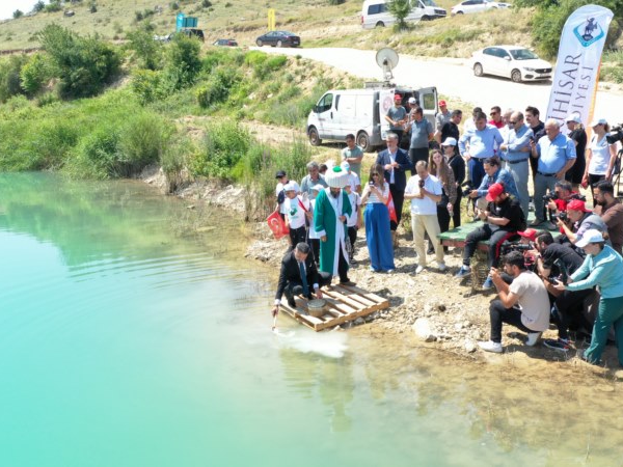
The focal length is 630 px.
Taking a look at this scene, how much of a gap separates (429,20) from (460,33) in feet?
20.1

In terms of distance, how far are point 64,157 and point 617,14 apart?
983 inches

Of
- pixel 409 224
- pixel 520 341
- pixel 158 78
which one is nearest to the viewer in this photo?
pixel 520 341

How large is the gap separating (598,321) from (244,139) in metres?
13.9

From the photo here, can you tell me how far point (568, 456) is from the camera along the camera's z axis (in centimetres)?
586

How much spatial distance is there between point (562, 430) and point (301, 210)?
540cm

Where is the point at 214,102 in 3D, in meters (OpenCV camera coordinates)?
(-4.78, -6.47, 30.80)

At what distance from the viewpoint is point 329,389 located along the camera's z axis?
7.43 metres

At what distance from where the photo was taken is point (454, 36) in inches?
1267

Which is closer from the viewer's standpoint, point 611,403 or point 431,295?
point 611,403

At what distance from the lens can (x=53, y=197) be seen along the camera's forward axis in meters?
21.4

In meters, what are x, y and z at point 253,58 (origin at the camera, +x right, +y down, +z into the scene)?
(-3.01, -9.13, 32.62)

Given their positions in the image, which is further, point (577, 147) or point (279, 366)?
point (577, 147)

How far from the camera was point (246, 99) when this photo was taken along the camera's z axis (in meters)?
29.5

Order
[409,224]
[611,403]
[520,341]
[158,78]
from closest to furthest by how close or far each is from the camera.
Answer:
[611,403] → [520,341] → [409,224] → [158,78]

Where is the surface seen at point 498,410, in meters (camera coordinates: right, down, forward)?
(1.99, 1.88, 6.64)

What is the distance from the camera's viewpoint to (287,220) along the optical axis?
10.5 meters

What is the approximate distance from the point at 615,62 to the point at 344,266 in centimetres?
2020

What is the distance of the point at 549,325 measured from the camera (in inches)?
316

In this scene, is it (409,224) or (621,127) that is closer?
(621,127)

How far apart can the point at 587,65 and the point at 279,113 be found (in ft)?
49.7

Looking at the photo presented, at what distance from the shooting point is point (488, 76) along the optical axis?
25672mm

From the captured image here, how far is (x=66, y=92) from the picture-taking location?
39.9 m
